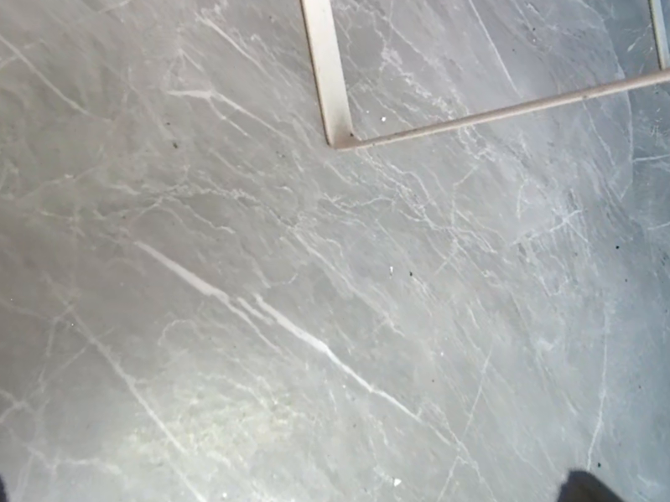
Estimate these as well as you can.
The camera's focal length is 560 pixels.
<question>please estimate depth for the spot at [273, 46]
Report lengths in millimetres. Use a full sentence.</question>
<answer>The estimated depth of the spot at [273, 46] from the camera is 180 mm.</answer>
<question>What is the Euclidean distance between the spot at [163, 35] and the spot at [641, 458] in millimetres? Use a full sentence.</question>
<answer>As the crow flies, the spot at [163, 35] to the spot at [641, 458] is 326 mm.</answer>
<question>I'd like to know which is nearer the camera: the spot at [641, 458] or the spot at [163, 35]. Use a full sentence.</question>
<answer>Comparing the spot at [641, 458] and the spot at [163, 35], the smaller distance from the camera belongs to the spot at [163, 35].</answer>
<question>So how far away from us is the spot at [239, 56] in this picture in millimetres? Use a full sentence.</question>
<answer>From the lens, the spot at [239, 56] is about 172 mm away.</answer>
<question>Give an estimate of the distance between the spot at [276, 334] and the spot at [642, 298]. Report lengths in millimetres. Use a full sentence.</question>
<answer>The 3D distance between the spot at [276, 334] and the spot at [642, 298] comes to 255 mm.</answer>
